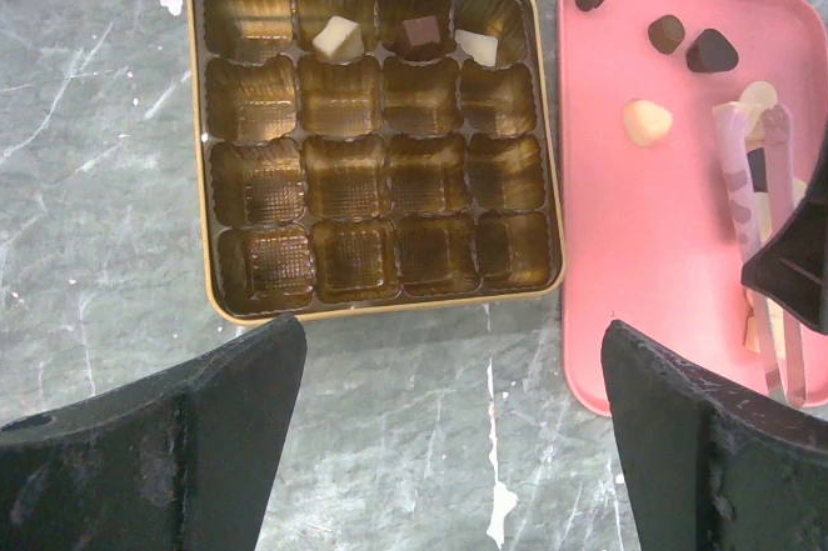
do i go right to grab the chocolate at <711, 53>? Yes
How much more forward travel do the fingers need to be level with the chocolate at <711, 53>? 27.4 cm
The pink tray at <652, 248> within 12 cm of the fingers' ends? No
